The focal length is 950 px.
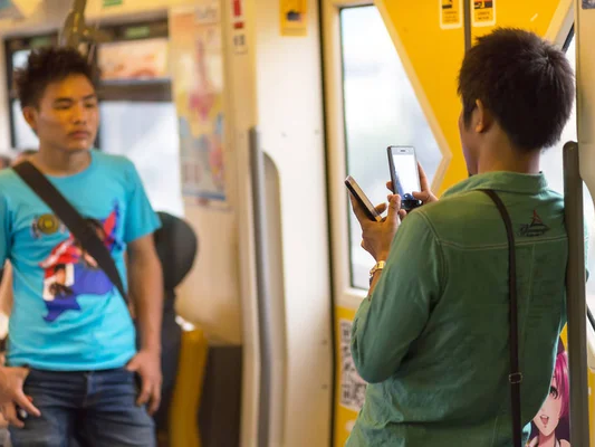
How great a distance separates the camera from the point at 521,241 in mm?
1870

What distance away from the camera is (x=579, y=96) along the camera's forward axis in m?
2.02

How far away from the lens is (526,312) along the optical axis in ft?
6.26

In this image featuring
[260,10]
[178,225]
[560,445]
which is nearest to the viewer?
[560,445]

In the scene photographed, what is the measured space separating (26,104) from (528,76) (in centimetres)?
190

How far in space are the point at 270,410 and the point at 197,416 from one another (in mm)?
381

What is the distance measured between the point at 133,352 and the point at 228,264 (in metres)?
0.77

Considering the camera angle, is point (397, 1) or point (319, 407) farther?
point (319, 407)

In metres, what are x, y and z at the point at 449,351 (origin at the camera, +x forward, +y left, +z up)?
(1.88, -0.30, -0.25)

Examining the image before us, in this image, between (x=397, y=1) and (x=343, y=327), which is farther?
(x=343, y=327)

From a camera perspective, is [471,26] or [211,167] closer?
[471,26]

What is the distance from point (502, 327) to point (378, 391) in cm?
31

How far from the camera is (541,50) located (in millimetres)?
1862

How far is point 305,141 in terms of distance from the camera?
11.7 feet

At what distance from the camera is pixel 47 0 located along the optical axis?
4.41 m

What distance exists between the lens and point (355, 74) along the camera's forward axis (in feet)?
11.3

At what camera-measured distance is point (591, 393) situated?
261 centimetres

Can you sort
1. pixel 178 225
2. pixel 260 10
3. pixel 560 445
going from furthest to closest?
pixel 178 225, pixel 260 10, pixel 560 445

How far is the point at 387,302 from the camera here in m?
1.84

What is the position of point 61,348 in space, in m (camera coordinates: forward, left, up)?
(2.95, 0.73, -0.39)

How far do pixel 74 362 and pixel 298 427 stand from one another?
1076mm

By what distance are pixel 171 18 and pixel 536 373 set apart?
2.56 meters

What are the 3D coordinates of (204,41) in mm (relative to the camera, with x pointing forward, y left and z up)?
(3766, 367, 719)
